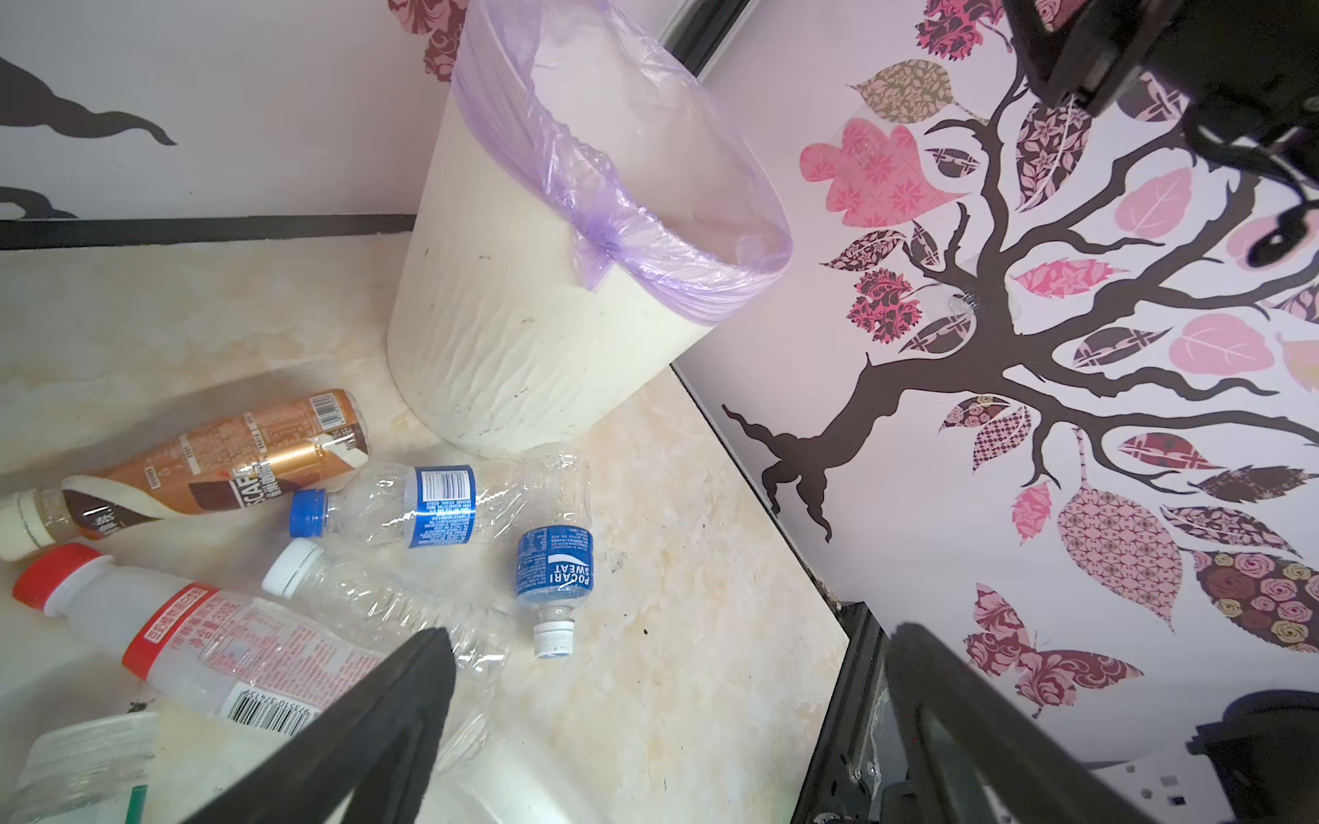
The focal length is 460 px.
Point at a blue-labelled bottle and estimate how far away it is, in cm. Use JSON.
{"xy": [556, 547], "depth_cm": 37.5}
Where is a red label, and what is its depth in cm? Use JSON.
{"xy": [158, 630], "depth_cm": 23.7}
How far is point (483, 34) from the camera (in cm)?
22.9
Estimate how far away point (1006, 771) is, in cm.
6.4
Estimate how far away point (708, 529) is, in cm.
58.3
